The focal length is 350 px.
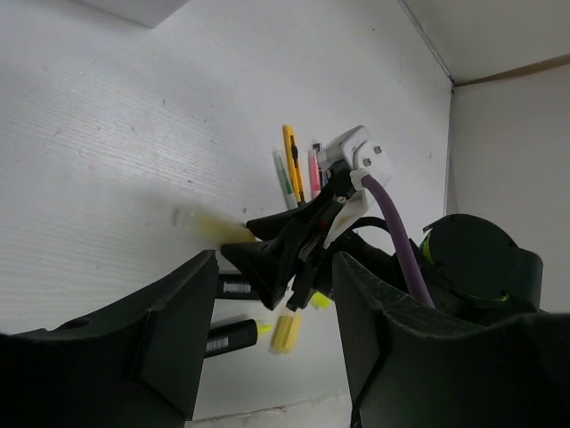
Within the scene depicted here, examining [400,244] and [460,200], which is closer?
[400,244]

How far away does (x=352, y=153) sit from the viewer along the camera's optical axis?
22.1 cm

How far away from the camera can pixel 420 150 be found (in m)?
0.71

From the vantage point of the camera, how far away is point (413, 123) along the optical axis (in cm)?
69.4

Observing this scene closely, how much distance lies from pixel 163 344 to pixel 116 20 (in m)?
0.29

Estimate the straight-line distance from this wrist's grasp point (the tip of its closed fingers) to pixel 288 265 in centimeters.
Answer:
11.6

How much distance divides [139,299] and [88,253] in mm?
201

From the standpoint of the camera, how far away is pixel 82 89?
26.1cm

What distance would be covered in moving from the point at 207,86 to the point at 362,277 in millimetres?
295

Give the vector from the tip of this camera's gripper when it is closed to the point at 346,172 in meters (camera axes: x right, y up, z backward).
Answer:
(0.044, 0.046, -0.074)

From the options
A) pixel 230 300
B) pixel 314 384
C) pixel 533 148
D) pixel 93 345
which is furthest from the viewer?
pixel 533 148

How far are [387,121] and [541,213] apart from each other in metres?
0.44

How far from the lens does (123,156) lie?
0.923 feet

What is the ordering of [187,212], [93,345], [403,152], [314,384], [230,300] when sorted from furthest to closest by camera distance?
[403,152]
[314,384]
[230,300]
[187,212]
[93,345]

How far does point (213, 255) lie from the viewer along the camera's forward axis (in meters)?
0.14

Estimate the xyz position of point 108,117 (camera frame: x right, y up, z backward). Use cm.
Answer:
(-14.2, 8.0, -27.3)

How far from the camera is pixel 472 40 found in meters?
0.78

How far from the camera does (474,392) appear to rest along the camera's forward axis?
0.04m

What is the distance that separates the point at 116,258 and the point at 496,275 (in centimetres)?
26.6

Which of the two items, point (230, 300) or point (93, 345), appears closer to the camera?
point (93, 345)

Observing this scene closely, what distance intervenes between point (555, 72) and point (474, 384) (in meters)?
1.05

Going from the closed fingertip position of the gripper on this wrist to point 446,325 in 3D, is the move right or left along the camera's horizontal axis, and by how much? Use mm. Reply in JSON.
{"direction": "right", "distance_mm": 37}

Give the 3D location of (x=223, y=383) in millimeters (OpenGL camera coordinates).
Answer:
(-64, -165, -347)

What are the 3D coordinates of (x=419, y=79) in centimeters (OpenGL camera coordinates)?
(27.3, 28.9, -71.8)

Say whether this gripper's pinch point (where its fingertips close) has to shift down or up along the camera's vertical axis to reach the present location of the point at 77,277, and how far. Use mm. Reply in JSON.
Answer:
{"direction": "down", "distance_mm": 27}

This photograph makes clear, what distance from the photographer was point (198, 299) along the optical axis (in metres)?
0.12
